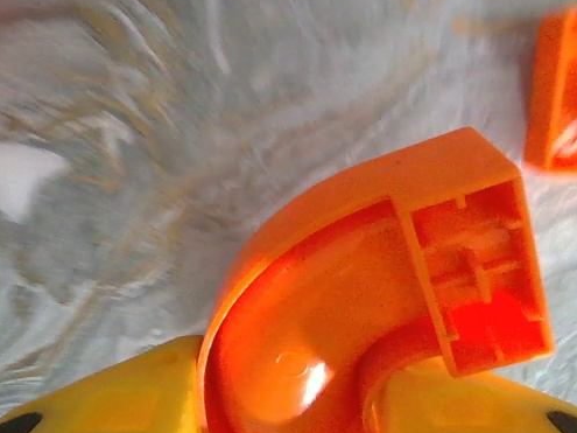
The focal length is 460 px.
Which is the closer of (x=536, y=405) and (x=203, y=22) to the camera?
(x=536, y=405)

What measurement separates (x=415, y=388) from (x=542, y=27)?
0.249 feet

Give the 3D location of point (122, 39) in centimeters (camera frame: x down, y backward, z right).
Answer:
(-3.9, -9.7, -3.6)

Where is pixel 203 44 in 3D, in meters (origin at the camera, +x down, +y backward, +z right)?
(-0.037, -0.098, -0.019)

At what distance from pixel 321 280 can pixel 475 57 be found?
0.207ft

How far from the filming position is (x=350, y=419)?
83 mm

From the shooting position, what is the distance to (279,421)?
0.267ft

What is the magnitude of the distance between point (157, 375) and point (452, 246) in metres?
0.051

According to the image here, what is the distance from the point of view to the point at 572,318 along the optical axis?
4.64 inches

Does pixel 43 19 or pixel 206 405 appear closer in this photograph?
pixel 206 405

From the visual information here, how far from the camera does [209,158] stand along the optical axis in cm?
10.6

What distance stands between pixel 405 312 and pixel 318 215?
0.021 m

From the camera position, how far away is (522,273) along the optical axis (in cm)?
6.4

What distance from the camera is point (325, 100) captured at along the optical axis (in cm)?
10.1

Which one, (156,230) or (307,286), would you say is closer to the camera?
(307,286)

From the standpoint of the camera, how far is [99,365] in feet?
0.406

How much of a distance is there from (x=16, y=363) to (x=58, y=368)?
11 millimetres

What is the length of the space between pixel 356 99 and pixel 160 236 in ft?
0.186

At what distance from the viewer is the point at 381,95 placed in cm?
10.1

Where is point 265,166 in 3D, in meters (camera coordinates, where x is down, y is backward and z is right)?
(-0.012, -0.106, -0.005)

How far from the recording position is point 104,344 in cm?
12.2
